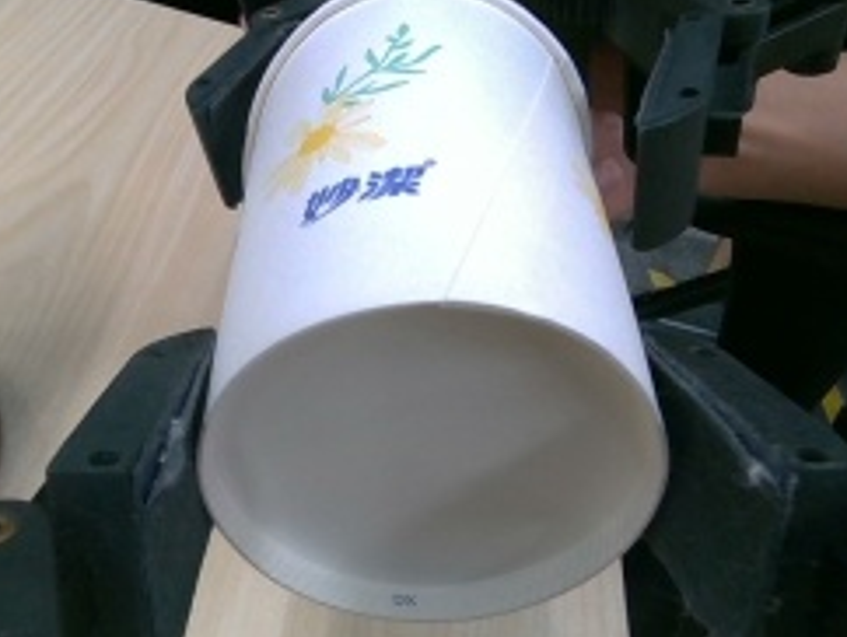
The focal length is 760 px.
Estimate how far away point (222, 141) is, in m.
0.151
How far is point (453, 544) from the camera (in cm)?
8.3
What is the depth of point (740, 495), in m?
0.068
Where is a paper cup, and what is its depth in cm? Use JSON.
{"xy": [435, 453], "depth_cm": 7.5}
